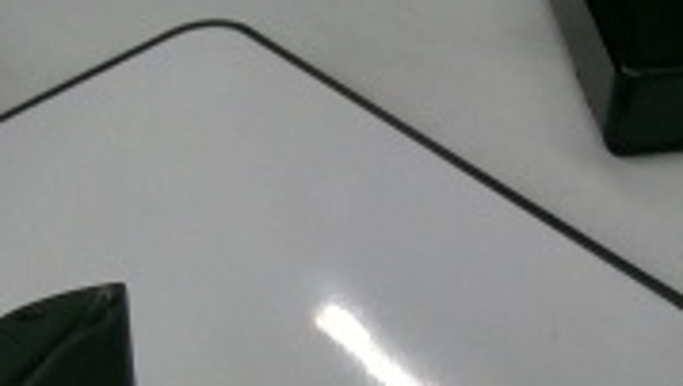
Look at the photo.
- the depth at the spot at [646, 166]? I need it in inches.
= 8.6
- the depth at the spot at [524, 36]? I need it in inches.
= 10.6
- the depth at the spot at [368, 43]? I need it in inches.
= 10.8
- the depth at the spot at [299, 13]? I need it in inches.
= 11.6
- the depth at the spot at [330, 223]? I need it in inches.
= 8.3
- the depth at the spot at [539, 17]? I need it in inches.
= 10.8
